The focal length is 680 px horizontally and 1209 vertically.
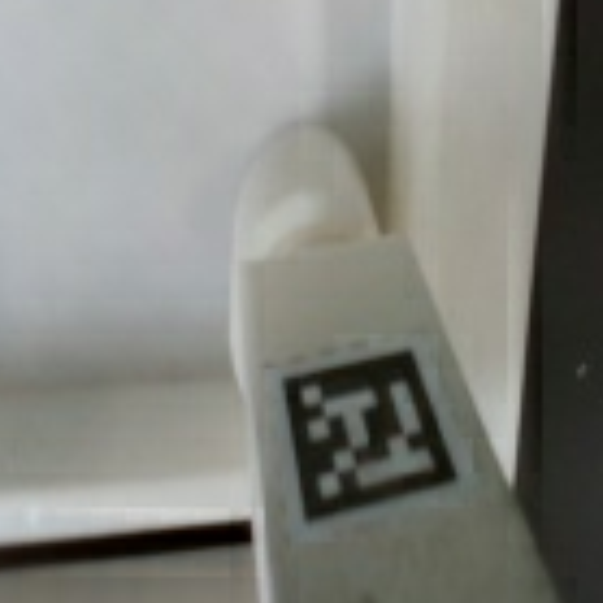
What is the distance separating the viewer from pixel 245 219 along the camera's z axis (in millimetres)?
155

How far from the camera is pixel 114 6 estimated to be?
0.481 ft

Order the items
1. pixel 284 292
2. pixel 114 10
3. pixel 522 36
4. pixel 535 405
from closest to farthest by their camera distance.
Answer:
pixel 284 292
pixel 522 36
pixel 114 10
pixel 535 405

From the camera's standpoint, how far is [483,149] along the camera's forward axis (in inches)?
5.11

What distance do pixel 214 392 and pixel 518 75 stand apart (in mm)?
81

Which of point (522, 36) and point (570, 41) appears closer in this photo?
point (522, 36)

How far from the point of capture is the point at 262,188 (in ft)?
0.50

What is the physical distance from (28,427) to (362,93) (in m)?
0.09

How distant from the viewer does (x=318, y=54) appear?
0.15 m

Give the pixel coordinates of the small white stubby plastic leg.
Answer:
[370, 535]

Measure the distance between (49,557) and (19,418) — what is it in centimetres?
2.8

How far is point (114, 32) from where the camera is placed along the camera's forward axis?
148mm

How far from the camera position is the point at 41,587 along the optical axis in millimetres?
173

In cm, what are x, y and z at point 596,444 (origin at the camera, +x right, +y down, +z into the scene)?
(8.1, 2.2, 18.1)

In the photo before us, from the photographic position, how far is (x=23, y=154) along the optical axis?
153 millimetres

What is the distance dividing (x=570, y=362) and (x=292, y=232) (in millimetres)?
79

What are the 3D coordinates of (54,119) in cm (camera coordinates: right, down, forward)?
(-5.1, -2.1, 15.2)

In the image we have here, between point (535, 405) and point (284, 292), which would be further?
point (535, 405)
